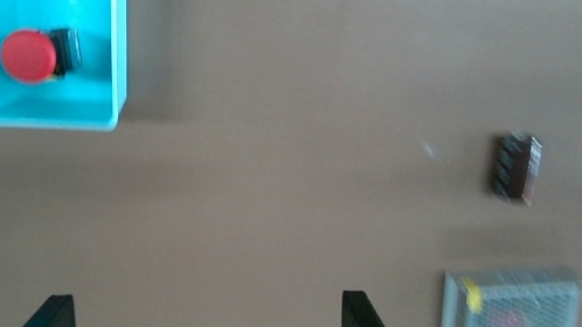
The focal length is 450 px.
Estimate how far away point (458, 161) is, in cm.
43.6
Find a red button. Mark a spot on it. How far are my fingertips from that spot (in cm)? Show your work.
Where the fingertips would meet: pixel (211, 303), depth ≈ 16.4 cm
Red button: pixel (27, 51), depth ≈ 32.0 cm
Ahead = object depth - fingertip depth = 32.0 - 16.4 = 15.6 cm
Right of the fingertips ≈ -14.1 cm
Down from the fingertips ≈ -11.9 cm
Total distance = sqrt(ahead^2 + right^2 + down^2) = sqrt(15.6^2 + (-14.1)^2 + (-11.9)^2) = 24.2 cm
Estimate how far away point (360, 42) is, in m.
0.405
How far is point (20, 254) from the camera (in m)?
0.439
